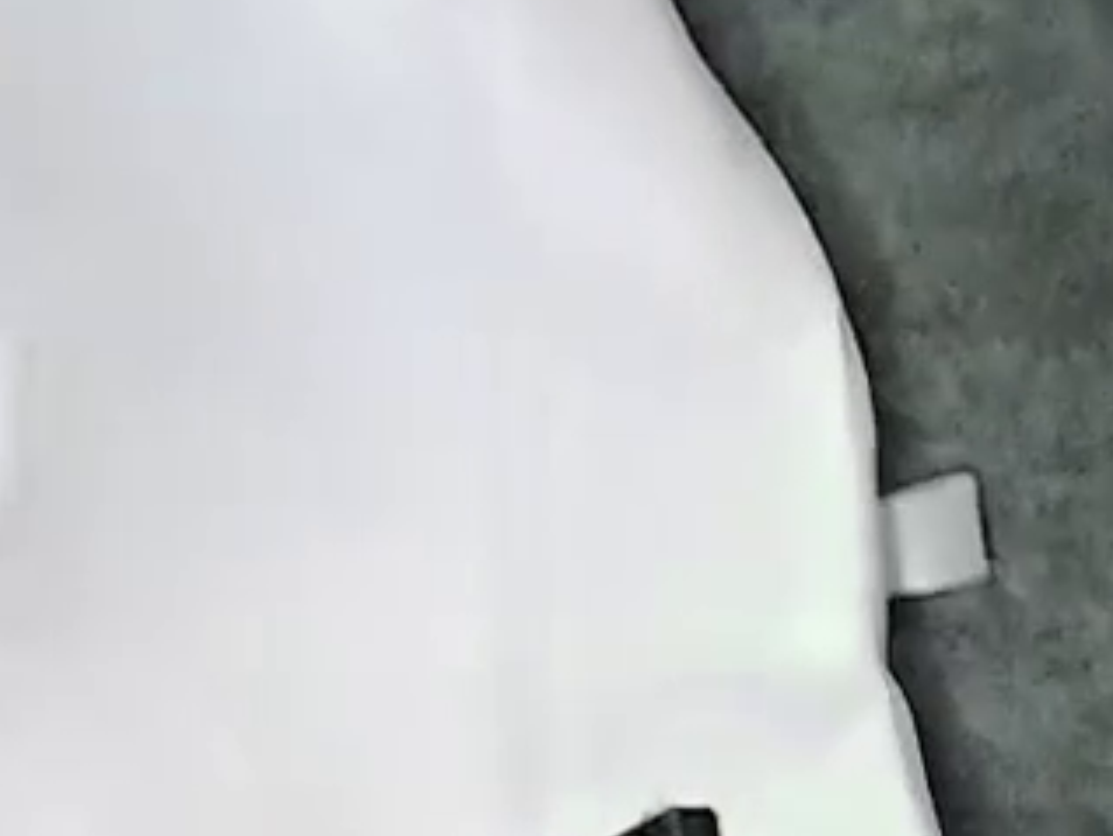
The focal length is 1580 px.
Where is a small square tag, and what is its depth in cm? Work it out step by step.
Position in the image: (936, 526)
Edge pixels: (924, 480), (942, 594)
Span in pixels = √((942 - 924)² + (594 - 480)²) = 115 px
Actual span ≈ 1.6 cm
Depth = focal length × actual span / span in pixels = 1580 × 1.6 / 115 = 22.0 cm
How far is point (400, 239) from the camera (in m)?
0.20
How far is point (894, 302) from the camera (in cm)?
19.9
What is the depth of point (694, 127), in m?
0.19
